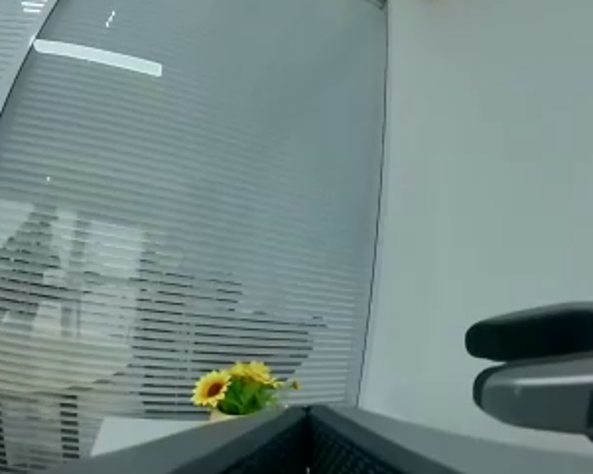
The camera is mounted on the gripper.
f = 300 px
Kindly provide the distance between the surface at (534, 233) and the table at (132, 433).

105.8 cm

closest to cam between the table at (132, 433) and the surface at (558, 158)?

Pretty sure it's the table at (132, 433).

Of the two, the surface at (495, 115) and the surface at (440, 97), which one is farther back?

The surface at (440, 97), I'd say.

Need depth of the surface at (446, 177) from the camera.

88.3 cm or so.

